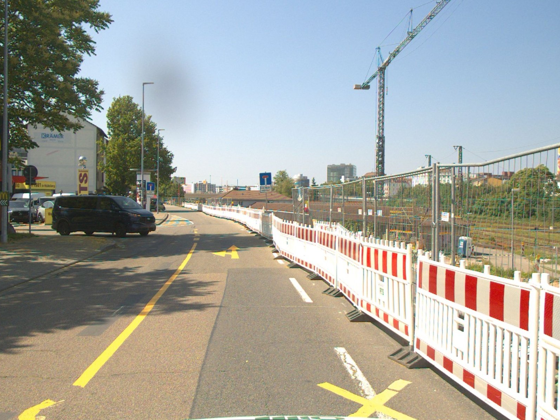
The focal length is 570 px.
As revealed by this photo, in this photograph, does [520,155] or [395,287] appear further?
[395,287]

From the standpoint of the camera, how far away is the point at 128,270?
14.2m

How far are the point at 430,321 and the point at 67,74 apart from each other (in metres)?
21.1

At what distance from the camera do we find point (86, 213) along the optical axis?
2741cm

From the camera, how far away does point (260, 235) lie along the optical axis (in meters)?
27.0

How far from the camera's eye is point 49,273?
13.4 metres

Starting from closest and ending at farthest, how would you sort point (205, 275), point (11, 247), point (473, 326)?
point (473, 326) → point (205, 275) → point (11, 247)

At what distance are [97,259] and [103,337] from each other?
11.2 metres

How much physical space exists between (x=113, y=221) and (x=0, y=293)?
16586mm

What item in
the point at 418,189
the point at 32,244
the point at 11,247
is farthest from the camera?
the point at 32,244

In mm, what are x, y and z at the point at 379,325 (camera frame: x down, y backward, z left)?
(1444, -7451, -1300)

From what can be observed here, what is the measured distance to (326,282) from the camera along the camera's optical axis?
1165cm

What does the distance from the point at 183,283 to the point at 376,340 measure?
5.67 meters

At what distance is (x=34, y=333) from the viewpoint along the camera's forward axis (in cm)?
704

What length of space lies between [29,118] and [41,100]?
1.13 meters

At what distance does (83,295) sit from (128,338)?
152 inches

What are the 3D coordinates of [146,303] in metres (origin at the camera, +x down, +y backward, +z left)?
(1.42, -8.90, 2.11)

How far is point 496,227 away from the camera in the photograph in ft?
16.2

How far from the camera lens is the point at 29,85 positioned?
24.0 m

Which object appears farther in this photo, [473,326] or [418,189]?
[418,189]

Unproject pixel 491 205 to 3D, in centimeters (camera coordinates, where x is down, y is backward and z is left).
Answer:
(-4, -518, -192)

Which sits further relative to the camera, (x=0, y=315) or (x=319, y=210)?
(x=319, y=210)

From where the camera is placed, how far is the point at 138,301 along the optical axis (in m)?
9.28
